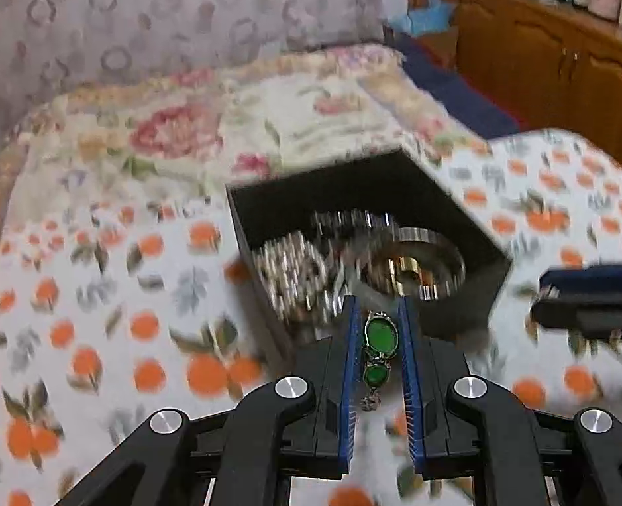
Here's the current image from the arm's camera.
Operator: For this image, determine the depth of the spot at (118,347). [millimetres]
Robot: 239
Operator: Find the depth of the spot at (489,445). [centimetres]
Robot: 6.2
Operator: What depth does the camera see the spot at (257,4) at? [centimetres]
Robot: 172.8
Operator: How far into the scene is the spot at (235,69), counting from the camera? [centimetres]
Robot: 124.4
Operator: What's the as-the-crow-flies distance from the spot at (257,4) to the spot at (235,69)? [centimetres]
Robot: 77.0
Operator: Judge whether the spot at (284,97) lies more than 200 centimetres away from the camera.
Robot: no
